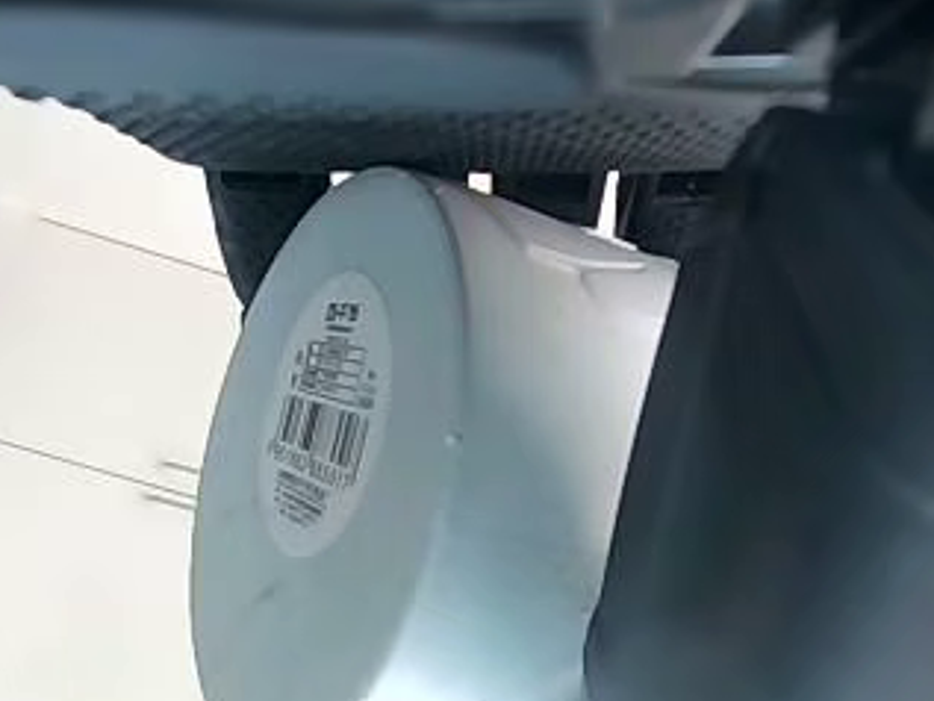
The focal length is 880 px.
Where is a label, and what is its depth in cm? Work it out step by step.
Position in the image: (328, 413)
Edges: (303, 554), (350, 272)
Size in the image = √((350 − 303)² + (554 − 272)²) = 286 px
Physical size ≈ 3.1 cm
Distance from the camera = focal length × physical size / size in the image = 880 × 3.1 / 286 = 9.5 cm
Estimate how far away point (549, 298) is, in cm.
8.5
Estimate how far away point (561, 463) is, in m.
0.079
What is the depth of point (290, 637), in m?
0.093
